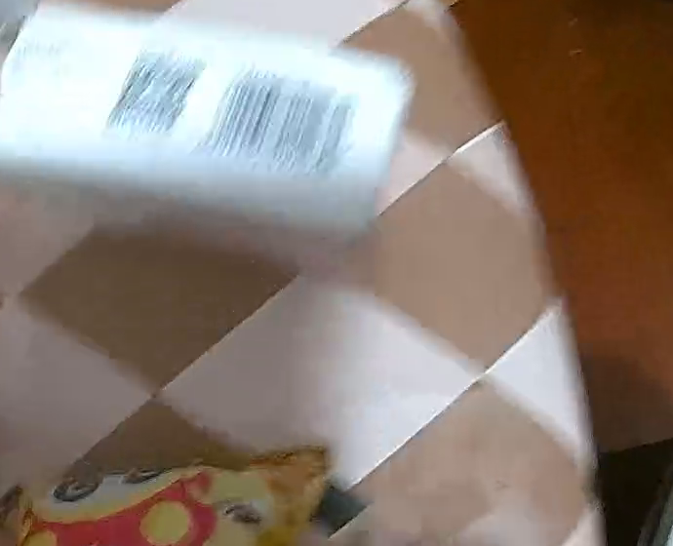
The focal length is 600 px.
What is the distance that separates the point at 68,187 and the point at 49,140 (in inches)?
0.50

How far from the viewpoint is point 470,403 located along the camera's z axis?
0.485ft

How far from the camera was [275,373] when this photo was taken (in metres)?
0.147

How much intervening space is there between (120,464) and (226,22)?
0.448 ft

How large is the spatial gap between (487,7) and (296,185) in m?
0.745

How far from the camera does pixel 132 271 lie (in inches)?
6.04

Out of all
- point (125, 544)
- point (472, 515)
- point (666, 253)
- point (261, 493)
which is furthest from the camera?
point (666, 253)

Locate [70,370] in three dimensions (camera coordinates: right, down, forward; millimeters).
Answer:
(-69, 24, 145)

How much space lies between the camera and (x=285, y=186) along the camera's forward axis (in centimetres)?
12.7

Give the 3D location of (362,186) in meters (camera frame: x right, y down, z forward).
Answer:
(0.006, -0.018, 0.129)

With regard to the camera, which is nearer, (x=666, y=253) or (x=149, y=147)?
(x=149, y=147)

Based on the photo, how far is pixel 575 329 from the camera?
0.619m

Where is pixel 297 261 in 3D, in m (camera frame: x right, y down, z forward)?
(-0.010, -0.003, 0.156)

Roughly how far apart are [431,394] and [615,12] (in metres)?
0.857

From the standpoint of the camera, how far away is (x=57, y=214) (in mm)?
158

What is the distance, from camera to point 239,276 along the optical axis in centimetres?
15.4

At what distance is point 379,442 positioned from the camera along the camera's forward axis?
144 mm

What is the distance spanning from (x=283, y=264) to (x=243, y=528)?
7.1 cm

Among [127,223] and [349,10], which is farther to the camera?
[349,10]

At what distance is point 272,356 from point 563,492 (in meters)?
0.084

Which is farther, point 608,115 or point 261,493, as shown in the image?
point 608,115

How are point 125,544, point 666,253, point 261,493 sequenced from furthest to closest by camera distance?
point 666,253 > point 261,493 > point 125,544

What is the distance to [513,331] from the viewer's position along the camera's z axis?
0.507 ft
